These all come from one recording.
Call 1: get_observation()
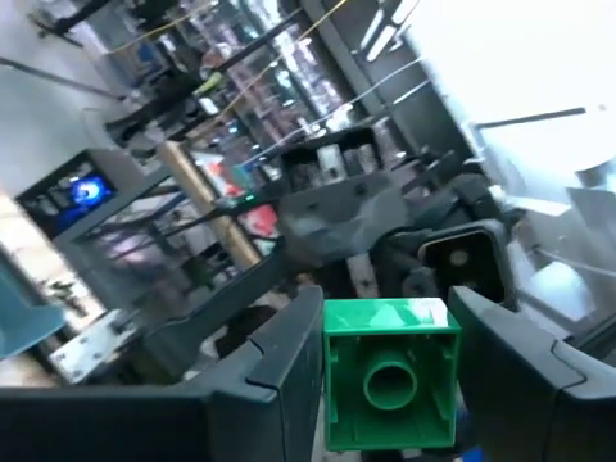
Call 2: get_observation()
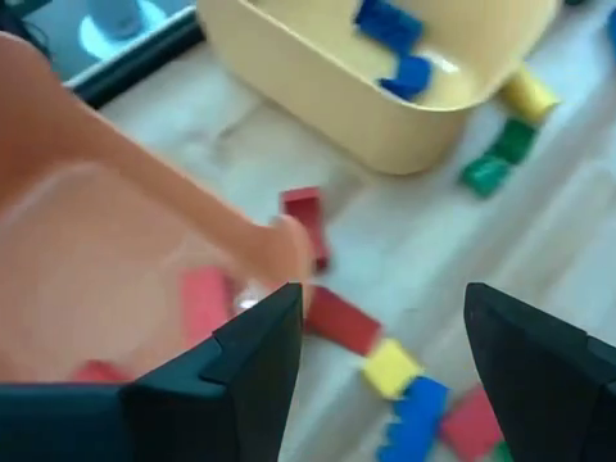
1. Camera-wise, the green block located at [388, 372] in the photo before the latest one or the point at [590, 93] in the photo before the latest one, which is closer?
The green block located at [388, 372] in the photo before the latest one
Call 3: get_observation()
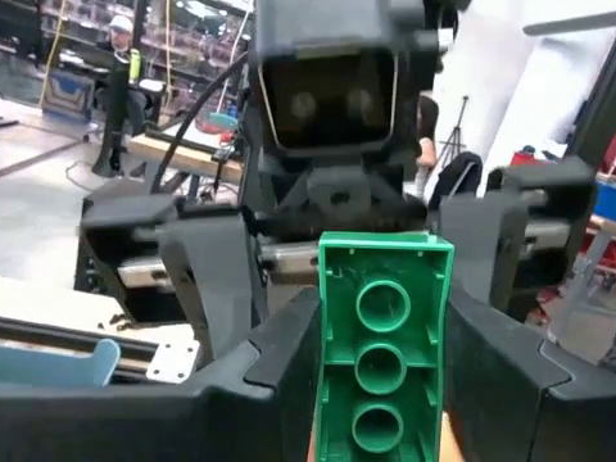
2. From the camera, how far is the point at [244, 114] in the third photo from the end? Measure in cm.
405 cm
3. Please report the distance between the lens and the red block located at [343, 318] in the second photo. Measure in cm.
31 cm
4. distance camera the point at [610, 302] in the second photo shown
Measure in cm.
32 cm
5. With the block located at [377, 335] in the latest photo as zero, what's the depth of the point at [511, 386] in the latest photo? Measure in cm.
-4 cm
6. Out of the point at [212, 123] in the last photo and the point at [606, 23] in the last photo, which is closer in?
The point at [212, 123] in the last photo
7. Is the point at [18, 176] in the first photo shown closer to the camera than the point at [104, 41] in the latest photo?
Yep
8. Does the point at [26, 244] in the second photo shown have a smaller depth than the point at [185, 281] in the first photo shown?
Yep
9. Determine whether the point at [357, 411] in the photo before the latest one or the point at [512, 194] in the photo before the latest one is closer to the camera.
The point at [357, 411] in the photo before the latest one
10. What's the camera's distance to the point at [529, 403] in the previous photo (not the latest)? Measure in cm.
7 cm
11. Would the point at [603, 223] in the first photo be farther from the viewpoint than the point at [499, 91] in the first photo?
Nope
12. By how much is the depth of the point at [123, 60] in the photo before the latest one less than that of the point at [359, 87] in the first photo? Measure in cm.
376 cm
